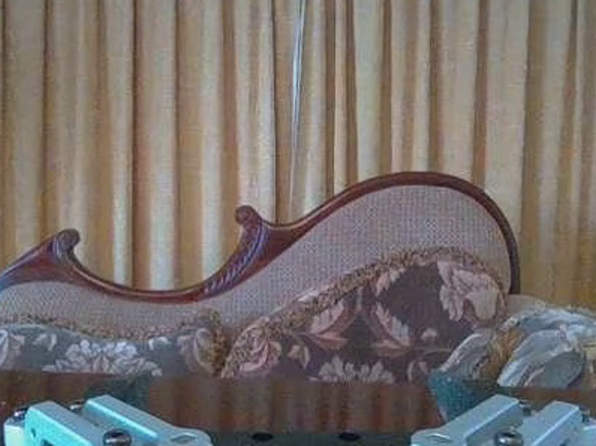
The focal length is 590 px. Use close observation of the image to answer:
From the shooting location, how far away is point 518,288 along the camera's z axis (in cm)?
175.0

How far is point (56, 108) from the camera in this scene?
2.26 metres

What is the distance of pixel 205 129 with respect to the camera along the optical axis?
2.26 metres

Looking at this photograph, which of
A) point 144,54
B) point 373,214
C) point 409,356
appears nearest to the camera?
point 409,356

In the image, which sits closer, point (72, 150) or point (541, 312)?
point (541, 312)

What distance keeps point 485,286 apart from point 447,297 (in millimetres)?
107

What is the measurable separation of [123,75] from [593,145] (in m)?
1.81

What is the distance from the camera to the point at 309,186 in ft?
7.38

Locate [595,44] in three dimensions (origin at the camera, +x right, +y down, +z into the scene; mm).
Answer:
(1114, -672, 2290)

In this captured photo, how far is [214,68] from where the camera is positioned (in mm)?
2248

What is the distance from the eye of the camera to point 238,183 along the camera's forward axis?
7.429 feet

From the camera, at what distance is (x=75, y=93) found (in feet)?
7.36

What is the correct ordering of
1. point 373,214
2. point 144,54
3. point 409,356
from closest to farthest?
point 409,356 < point 373,214 < point 144,54

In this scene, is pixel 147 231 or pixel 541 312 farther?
pixel 147 231

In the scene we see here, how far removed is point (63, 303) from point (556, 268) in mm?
1805

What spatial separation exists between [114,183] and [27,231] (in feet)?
1.33

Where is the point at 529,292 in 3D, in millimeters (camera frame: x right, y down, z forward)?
(889, 271, 2302)

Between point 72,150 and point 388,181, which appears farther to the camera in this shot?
point 72,150

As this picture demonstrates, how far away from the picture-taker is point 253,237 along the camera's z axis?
5.821 feet

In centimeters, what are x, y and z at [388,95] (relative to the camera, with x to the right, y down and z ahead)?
(34.4, -49.0, 229.6)

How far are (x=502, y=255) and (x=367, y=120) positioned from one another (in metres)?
0.81

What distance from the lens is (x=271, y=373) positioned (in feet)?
4.74

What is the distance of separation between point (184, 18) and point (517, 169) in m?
1.39
